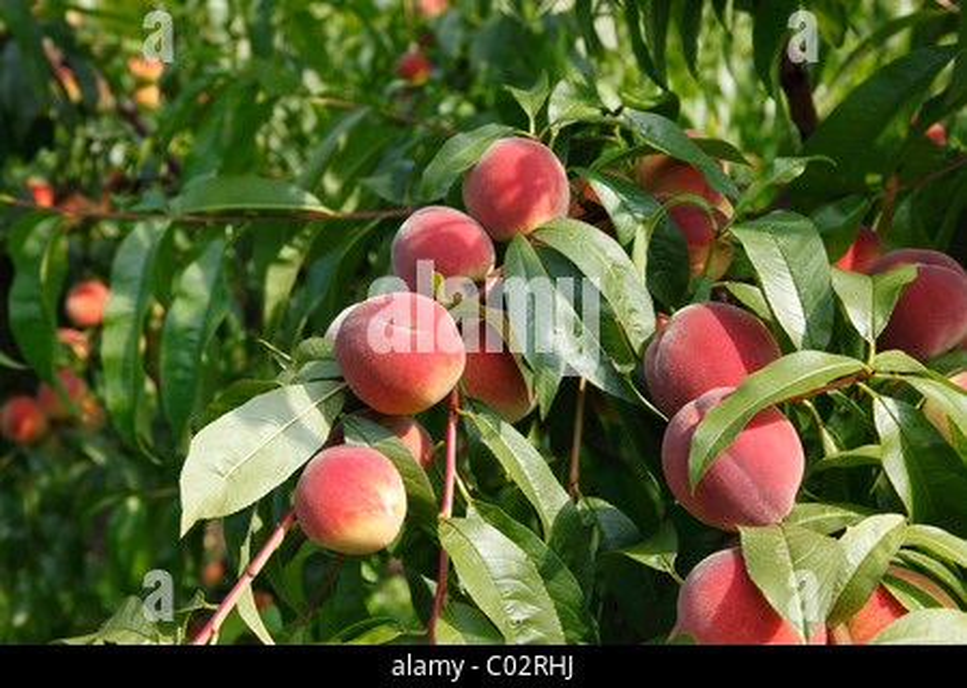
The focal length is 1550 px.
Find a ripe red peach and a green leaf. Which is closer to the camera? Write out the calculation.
Ripe red peach: at (731, 607), depth ≈ 68.1 cm
Green leaf: at (130, 325), depth ≈ 100.5 cm
Compare the depths: 68.1 < 100.5
Closer to the camera: ripe red peach
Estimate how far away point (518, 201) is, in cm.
83.7
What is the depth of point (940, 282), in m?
0.830
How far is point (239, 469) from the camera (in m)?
0.737
